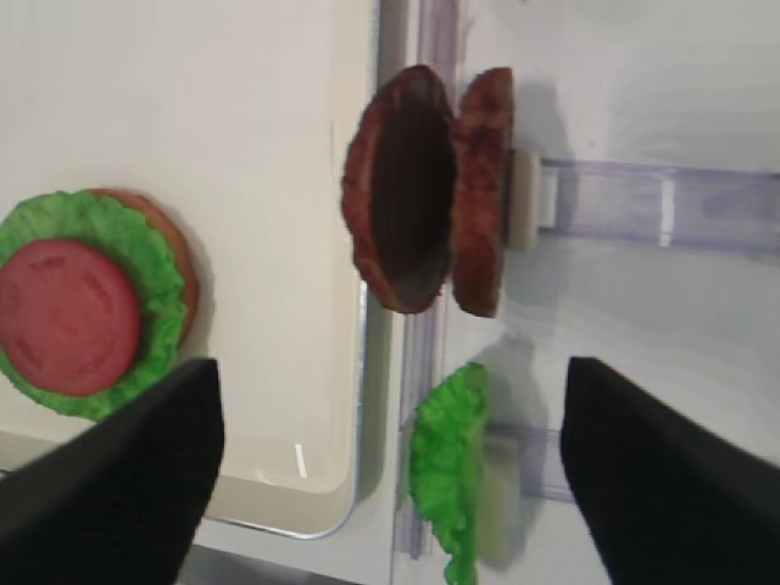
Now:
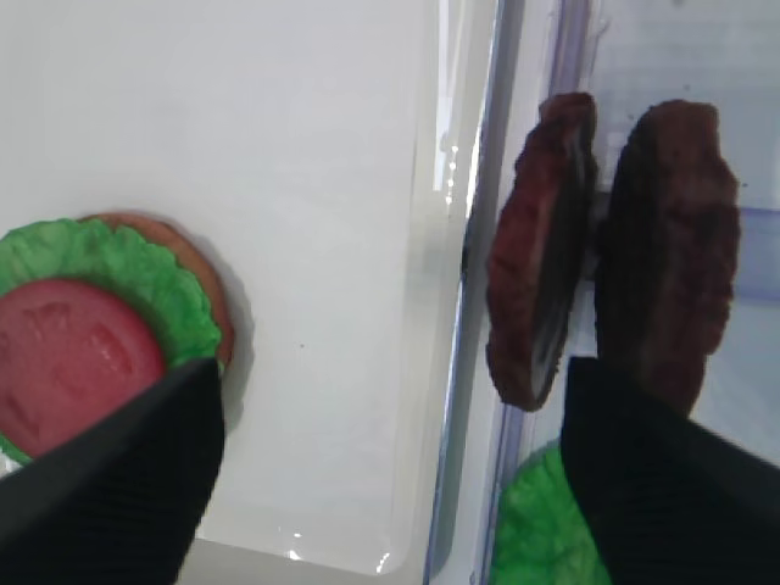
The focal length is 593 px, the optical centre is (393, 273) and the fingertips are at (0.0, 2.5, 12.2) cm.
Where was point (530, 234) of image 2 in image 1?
[361, 156]
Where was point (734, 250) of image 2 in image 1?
[501, 162]
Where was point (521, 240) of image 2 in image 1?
[356, 161]
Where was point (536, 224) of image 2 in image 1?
[366, 149]
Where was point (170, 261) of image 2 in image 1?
[142, 222]
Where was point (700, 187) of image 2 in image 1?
[475, 117]
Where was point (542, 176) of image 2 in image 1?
[373, 117]
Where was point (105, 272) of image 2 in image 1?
[92, 233]
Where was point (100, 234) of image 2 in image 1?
[87, 202]
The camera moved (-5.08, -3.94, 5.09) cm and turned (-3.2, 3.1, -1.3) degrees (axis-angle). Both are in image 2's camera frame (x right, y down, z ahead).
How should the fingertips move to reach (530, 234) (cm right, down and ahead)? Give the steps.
In image 1: (361, 156)
Lens distortion: small
Corrected for the turn = (361, 156) rotated by (3.2, -3.1, 1.3) degrees = (331, 120)
Disparity in x = 331 - 530 = -199 px
Pixels from centre = 331 - 393 = -62 px
Depth = (focal length * move right - pixels from centre * move ahead) / disparity = (593 * (-5.08) - (-62) * 5.09) / (-199) = (-3012.44 - (-315.58)) / (-199) = -2696.86 / (-199) = 13.6 cm
Right of the camera = (x - centre x) * depth / focal length = (530 - 393) * 13.6 / 593 = 3.1 cm
Down from the camera = (y - centre y) * depth / focal length = (234 - 273) * 13.6 / 593 = -0.9 cm
From the fingertips = (right, down, depth) - fingertips = (3.1, -0.9, 13.6) - (0.0, 2.5, 12.2) = (3.1, -3.4, 1.4) cm
Would the fingertips close on that exact spot? no
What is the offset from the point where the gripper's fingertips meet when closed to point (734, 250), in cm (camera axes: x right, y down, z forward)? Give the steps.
In image 1: (501, 162)
Lens distortion: small
Corrected for the turn = (501, 162) rotated by (3.2, -3.1, 1.3) degrees = (472, 131)
Disparity in x = 472 - 734 = -262 px
Pixels from centre = 472 - 393 = 79 px
Depth = (focal length * move right - pixels from centre * move ahead) / disparity = (593 * (-5.08) - 79 * 5.09) / (-262) = (-3012.44 - 402.11) / (-262) = -3414.55 / (-262) = 13.0 cm
Right of the camera = (x - centre x) * depth / focal length = (734 - 393) * 13.0 / 593 = 7.5 cm
Down from the camera = (y - centre y) * depth / focal length = (250 - 273) * 13.0 / 593 = -0.5 cm
From the fingertips = (right, down, depth) - fingertips = (7.5, -0.5, 13.0) - (0.0, 2.5, 12.2) = (7.5, -3.0, 0.8) cm
Would the fingertips close on that exact spot? no
